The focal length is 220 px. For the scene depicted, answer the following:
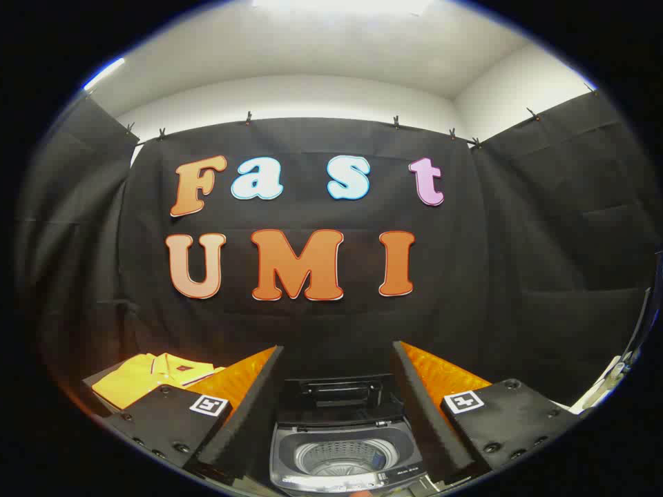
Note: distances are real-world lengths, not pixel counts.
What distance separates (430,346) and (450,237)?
0.583m

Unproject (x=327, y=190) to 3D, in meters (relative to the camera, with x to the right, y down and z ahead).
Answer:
(-0.020, -0.282, 0.911)

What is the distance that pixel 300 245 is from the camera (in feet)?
2.859

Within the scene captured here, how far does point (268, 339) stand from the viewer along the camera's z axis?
817 millimetres

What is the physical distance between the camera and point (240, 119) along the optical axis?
39.53 inches

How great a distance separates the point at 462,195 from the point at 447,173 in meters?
0.146

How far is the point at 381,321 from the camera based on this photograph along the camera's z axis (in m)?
0.853

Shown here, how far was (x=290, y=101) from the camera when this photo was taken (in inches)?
41.56

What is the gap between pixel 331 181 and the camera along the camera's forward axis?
917 mm

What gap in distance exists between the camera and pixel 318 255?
2.855ft

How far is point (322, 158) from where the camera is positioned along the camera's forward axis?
93.0 centimetres

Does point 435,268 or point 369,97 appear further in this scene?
point 369,97

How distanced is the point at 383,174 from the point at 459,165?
47.2 cm

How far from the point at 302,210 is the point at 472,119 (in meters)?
1.598

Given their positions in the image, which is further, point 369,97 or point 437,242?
point 369,97

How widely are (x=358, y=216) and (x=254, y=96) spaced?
1170mm

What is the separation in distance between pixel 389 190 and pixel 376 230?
22.3cm

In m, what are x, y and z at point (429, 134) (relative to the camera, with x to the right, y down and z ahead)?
(0.541, -0.740, 0.996)

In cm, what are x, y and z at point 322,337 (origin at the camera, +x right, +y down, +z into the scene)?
(-4.0, 41.2, 82.9)

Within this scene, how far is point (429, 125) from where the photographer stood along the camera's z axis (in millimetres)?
1125

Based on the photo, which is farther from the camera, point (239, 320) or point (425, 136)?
point (425, 136)
